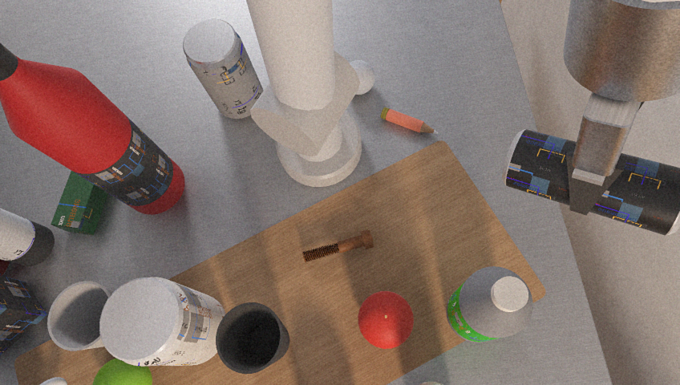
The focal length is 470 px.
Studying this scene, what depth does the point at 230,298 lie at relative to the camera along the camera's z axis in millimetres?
617

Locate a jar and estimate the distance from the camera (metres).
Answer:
(223,66), 0.596 metres

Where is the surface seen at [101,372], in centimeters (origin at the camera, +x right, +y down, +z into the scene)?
(-27.9, 21.1, 54.4)

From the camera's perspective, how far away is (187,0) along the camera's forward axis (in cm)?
80.2

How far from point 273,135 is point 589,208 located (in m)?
0.353

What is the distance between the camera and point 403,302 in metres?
0.547

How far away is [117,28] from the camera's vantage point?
79.4 cm

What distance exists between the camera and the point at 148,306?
1.534 feet

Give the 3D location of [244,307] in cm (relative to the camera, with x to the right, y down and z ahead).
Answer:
(-10.6, 12.9, 52.1)

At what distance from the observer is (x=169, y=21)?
790mm

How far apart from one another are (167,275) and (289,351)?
19.9 centimetres

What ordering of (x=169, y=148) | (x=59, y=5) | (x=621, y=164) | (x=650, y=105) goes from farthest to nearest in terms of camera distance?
1. (x=59, y=5)
2. (x=169, y=148)
3. (x=650, y=105)
4. (x=621, y=164)

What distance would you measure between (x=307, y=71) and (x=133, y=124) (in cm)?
24.8

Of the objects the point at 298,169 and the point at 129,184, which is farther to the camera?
the point at 298,169

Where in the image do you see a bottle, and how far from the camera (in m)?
(490, 305), 0.435 m

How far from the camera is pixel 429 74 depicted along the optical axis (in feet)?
2.326

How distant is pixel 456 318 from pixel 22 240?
1.834 ft

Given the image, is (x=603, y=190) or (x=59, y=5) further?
(x=59, y=5)

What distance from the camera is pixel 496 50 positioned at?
71.3cm

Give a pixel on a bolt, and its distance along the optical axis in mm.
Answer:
(341, 246), 607 mm
